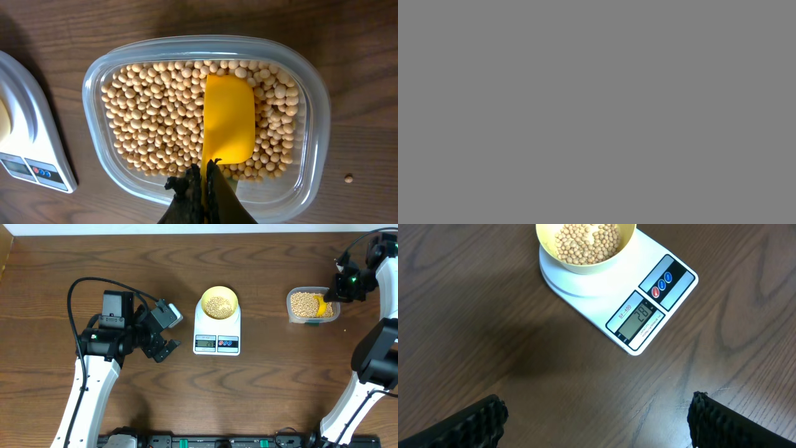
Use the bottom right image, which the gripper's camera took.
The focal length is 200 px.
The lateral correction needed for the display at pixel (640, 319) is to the right.
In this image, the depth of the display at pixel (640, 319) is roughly 27.6 cm.
